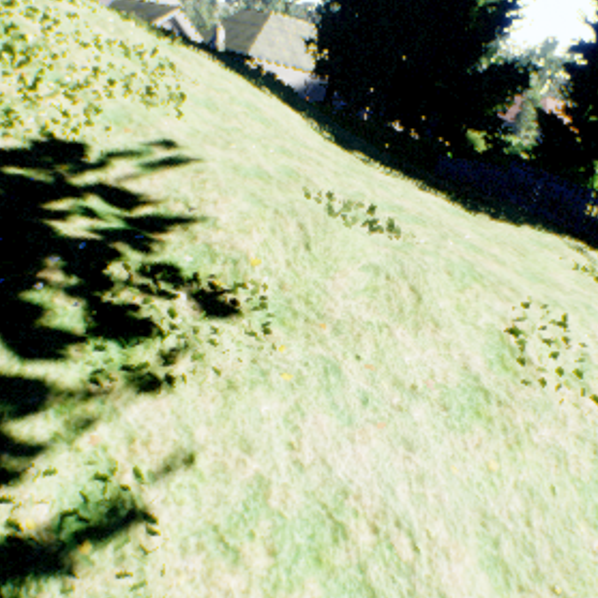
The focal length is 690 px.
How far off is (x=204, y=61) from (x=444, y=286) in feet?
27.9

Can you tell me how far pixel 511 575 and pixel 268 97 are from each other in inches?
447

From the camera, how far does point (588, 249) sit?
12704 millimetres

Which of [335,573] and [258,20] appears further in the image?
[258,20]

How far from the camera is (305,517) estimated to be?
481 cm

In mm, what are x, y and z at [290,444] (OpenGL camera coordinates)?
(-46, -1109, -5165)

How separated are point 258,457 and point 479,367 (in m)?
2.56

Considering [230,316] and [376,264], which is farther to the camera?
[376,264]

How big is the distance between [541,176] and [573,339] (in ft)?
46.1

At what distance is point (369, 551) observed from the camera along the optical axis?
477cm

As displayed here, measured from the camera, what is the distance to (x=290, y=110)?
14488mm

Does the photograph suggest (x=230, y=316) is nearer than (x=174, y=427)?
No

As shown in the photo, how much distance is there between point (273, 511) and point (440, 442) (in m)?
1.66

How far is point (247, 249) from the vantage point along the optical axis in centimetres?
683

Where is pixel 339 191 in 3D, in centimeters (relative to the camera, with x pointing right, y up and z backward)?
(60, 145, -946)

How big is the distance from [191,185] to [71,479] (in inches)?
161

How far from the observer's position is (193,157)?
8.52 meters

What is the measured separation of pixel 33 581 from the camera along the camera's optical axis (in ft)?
13.2

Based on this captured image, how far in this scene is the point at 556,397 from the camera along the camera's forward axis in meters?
6.43

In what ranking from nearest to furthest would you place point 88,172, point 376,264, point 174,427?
point 174,427 < point 376,264 < point 88,172

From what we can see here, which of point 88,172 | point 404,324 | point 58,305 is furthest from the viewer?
point 88,172

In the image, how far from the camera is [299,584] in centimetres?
443

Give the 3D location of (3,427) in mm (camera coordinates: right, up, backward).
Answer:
(-1906, -852, -4664)
